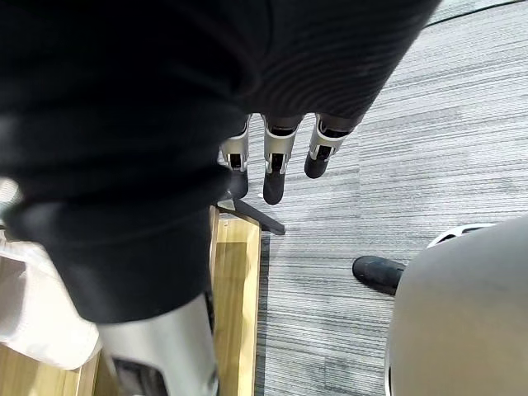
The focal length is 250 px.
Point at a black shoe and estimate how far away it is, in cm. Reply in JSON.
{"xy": [378, 272], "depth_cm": 50.7}
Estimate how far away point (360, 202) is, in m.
0.571
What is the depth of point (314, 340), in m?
0.547
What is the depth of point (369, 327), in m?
0.508
